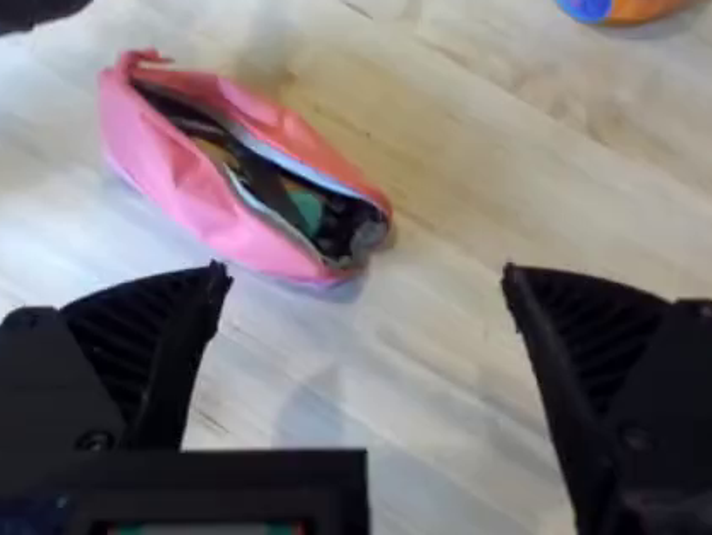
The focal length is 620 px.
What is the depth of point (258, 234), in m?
0.402
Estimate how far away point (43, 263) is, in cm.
46.5
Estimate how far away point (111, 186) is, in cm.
48.3
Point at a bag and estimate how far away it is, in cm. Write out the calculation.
Pixel: (213, 150)
Edge pixels: (107, 68), (364, 265)
Span in the image = sqrt((364 - 107)^2 + (265 - 68)^2) = 324 px
True span ≈ 22.1 cm
Distance = focal length * true span / span in the image = 620 * 22.1 / 324 = 42.3 cm
